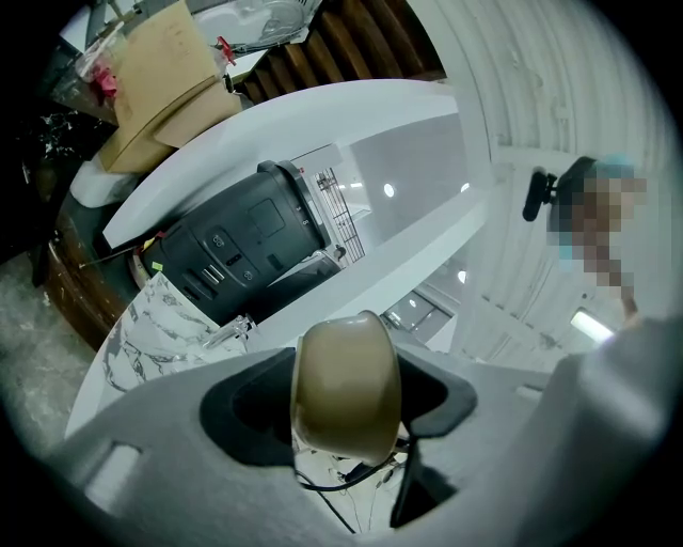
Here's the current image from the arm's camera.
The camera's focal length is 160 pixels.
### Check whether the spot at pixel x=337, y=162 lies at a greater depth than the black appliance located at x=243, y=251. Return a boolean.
true

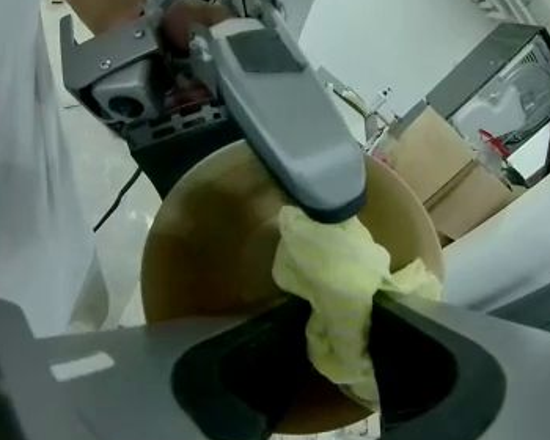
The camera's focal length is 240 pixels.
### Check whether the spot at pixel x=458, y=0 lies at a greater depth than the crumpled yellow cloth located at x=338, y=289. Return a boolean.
true

